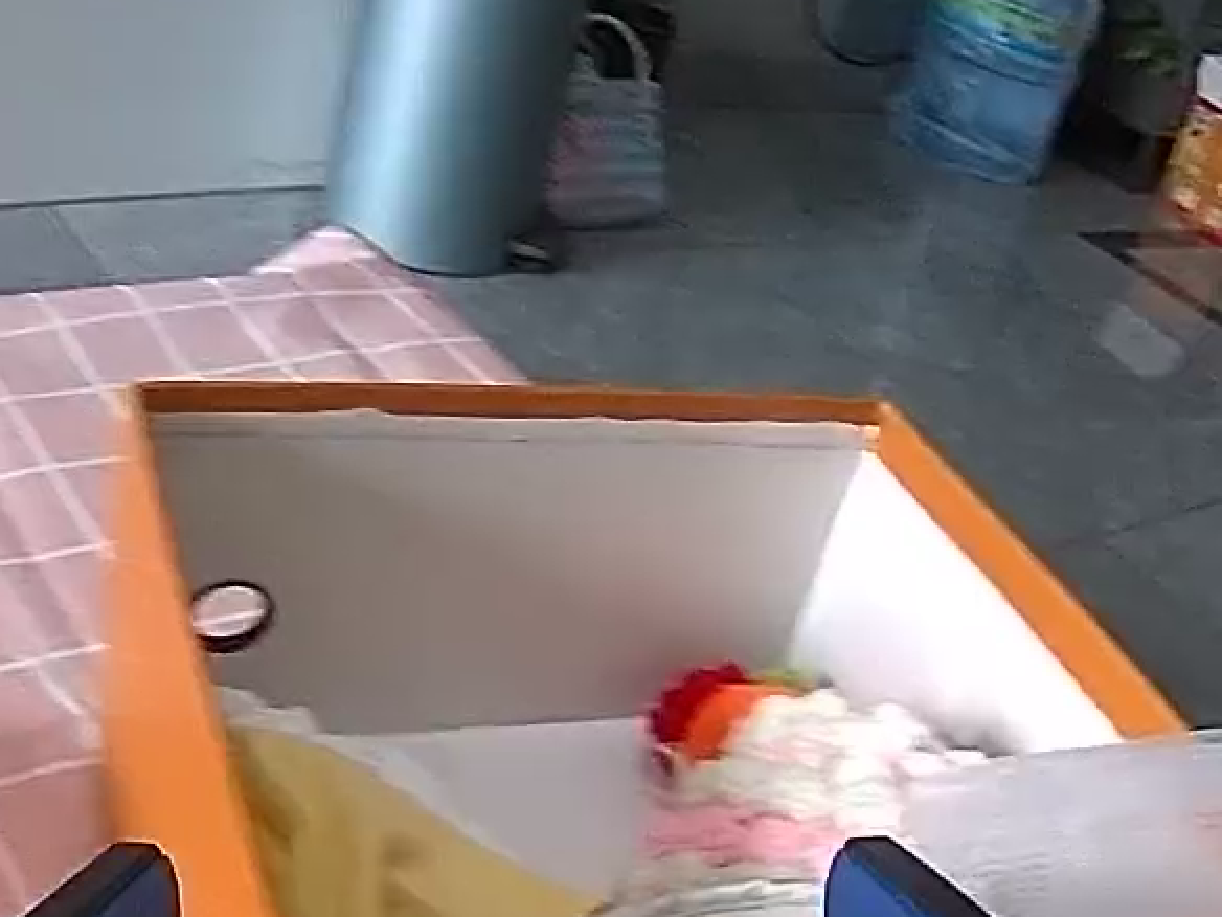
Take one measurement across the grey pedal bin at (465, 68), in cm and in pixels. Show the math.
Actual size: about 23.1 cm
Edge pixels: (348, 66), (566, 89)
Size in pixels = sqrt((566 - 348)^2 + (89 - 66)^2) = 219 px
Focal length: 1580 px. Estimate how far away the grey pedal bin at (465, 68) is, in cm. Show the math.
Distance = focal length * actual size / size in pixels = 1580 * 23.1 / 219 = 166.7 cm
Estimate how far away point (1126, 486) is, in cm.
164.4
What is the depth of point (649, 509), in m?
0.421
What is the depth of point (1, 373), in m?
0.559
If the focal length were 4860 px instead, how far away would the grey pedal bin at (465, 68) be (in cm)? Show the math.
Distance = focal length * actual size / size in pixels = 4860 * 23.1 / 219 = 512.6 cm
